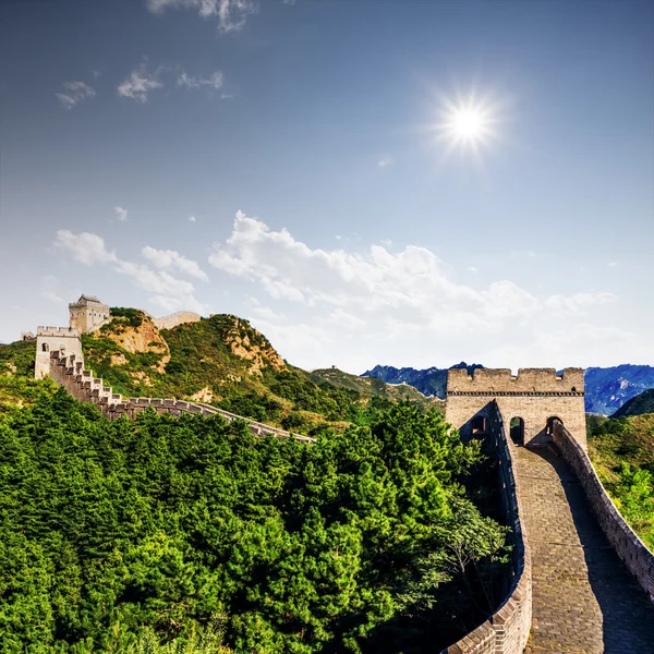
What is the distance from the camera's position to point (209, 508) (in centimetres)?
2386

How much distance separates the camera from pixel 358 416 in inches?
2467

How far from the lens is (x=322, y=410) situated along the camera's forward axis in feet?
214

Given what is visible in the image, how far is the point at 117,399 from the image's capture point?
4094 centimetres

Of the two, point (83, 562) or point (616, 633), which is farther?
point (83, 562)

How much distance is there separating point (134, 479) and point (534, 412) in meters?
23.1

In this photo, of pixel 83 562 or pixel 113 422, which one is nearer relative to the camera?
pixel 83 562

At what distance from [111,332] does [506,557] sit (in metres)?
53.6

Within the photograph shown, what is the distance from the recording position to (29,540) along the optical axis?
933 inches

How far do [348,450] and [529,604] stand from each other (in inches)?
487

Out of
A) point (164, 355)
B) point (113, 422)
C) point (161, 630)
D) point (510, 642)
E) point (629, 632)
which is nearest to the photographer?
point (510, 642)

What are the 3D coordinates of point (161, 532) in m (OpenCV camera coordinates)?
(-7.74, 9.63, 23.28)

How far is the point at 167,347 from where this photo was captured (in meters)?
66.1

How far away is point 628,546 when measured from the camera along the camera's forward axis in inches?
612

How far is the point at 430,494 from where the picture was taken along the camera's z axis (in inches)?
759

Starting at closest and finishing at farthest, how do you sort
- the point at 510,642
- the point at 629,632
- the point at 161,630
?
the point at 510,642, the point at 629,632, the point at 161,630

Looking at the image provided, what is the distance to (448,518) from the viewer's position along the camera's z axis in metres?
18.4

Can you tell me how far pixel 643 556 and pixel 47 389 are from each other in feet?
144

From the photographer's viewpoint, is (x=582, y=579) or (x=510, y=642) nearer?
(x=510, y=642)

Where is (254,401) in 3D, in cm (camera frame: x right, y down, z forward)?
(-849, 875, 5822)

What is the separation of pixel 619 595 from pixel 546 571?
1971 mm

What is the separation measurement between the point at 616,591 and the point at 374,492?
839cm

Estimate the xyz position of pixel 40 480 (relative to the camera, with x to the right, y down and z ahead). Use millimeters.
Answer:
(-14991, 8024, 26031)
